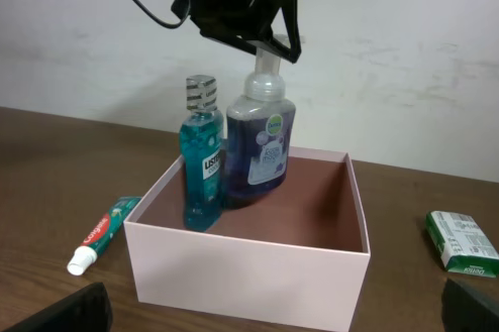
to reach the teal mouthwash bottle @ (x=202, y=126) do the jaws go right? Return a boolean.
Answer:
False
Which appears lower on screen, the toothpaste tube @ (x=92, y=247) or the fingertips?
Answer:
The fingertips
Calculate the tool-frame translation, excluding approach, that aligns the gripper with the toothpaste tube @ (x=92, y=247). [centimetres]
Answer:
18.1 centimeters to the left and 13.1 centimeters down
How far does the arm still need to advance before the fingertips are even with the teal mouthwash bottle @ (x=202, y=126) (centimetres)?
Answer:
Approximately 25.4 centimeters
